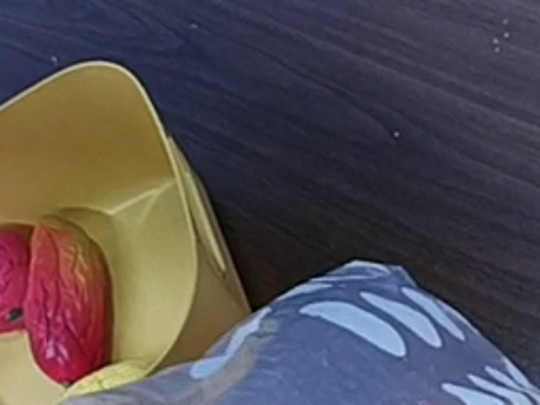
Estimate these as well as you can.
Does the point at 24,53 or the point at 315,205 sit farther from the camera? The point at 24,53.
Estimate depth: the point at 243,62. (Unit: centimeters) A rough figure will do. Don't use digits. Fifty-two centimetres.
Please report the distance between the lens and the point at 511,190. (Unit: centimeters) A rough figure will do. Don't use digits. Thirty-nine centimetres.
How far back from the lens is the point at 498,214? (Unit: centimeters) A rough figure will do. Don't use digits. Thirty-nine centimetres.
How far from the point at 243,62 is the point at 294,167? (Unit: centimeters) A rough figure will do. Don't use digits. Eleven centimetres.
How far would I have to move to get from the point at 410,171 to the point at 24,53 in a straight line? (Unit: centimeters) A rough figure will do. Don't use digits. Forty centimetres.
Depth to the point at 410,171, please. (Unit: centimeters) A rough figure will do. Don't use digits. Forty-two centimetres.
